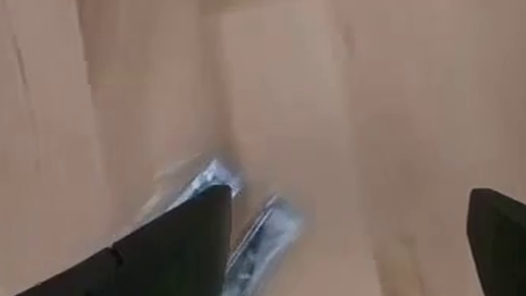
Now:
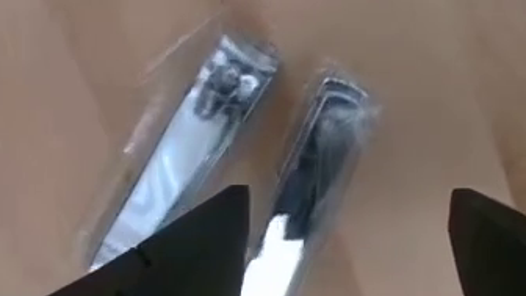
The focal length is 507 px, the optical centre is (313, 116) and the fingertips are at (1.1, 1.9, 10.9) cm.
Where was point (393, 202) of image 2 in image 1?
[305, 289]
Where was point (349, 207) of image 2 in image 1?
[275, 290]
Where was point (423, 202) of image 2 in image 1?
[326, 292]
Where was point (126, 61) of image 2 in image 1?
[139, 168]
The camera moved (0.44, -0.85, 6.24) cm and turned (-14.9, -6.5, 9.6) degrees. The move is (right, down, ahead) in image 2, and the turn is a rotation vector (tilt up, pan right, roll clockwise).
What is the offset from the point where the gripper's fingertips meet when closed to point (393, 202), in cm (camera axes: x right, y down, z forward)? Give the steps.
Match in image 1: (305, 289)
Lens distortion: small
Corrected for the turn = (305, 289) rotated by (14.9, 6.5, -9.6) degrees = (379, 146)
Shift in y = 146 - 202 = -56 px
Pixels from centre = 146 - 116 = 30 px
Depth = (focal length * move down - pixels from centre * move ahead) / shift = (507 * (-0.85) - 30 * 6.24) / (-56) = (-430.95 - 187.2) / (-56) = -618.15 / (-56) = 11.0 cm
Right of the camera = (x - centre x) * depth / focal length = (393 - 313) * 11.0 / 507 = 1.7 cm
Down from the camera = (y - centre y) * depth / focal length = (202 - 116) * 11.0 / 507 = 1.9 cm
Offset = (right, down, depth) - fingertips = (1.7, 1.9, 11.0) - (1.1, 1.9, 10.9) = (0.6, 0.0, 0.1) cm
Would closing now pinch that exact spot? yes
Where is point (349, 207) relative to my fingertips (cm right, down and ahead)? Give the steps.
Match in image 1: (275, 290)
Lens distortion: small
Corrected for the turn = (275, 290) rotated by (14.9, 6.5, -9.6) degrees = (350, 151)
Shift in y = 151 - 207 = -56 px
Pixels from centre = 151 - 116 = 35 px
Depth = (focal length * move down - pixels from centre * move ahead) / shift = (507 * (-0.85) - 35 * 6.24) / (-56) = (-430.95 - 218.4) / (-56) = -649.35 / (-56) = 11.6 cm
Right of the camera = (x - centre x) * depth / focal length = (349 - 313) * 11.6 / 507 = 0.8 cm
Down from the camera = (y - centre y) * depth / focal length = (207 - 116) * 11.6 / 507 = 2.1 cm
Offset = (right, down, depth) - fingertips = (0.8, 2.1, 11.6) - (1.1, 1.9, 10.9) = (-0.3, 0.2, 0.7) cm
Would closing now pinch that exact spot? maybe
